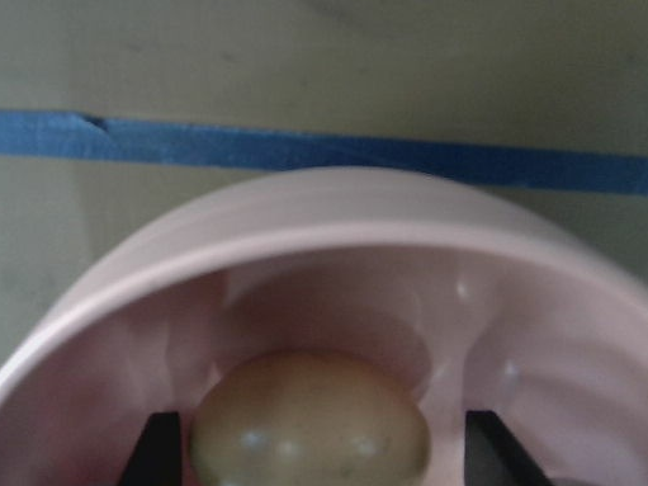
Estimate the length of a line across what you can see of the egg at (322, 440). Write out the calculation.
True size ~ 5.6 cm
Endpoints: (190, 440), (430, 440)
Size in the image = 430 - 190 = 240 px
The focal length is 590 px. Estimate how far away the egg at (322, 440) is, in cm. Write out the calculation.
Depth = focal length * true size / size in the image = 590 * 5.6 / 240 = 13.8 cm
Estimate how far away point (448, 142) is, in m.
0.125
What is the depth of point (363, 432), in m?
0.129
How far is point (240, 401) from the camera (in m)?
0.134
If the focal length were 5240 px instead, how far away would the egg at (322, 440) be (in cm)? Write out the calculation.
Depth = focal length * true size / size in the image = 5240 * 5.6 / 240 = 122.3 cm
